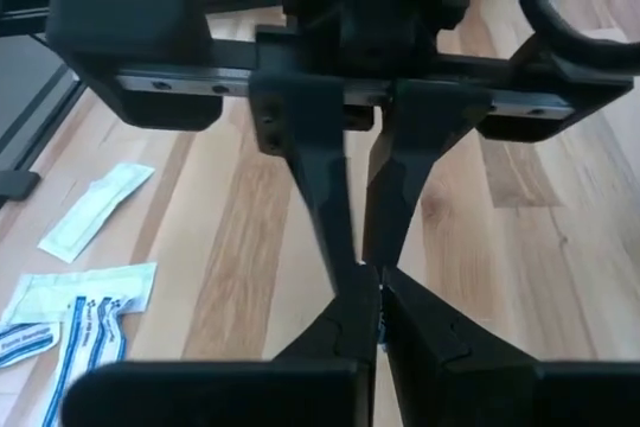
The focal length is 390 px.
From the camera's view, which side of the gripper, right or left, is the same side the blue-striped fabric bandage packet at pixel <6, 343> is on?
Answer:
Left.
If the photo were flipped upside down, which of the white packet at pixel <72, 233> or the blue-striped fabric bandage packet at pixel <6, 343> would end up nearer the bottom edge?
Answer:
The white packet.
Trimming the image from the bottom edge upward, which of the blue-striped fabric bandage packet at pixel <6, 343> or the white packet at pixel <72, 233> stays visible longer?
Answer:
The white packet.
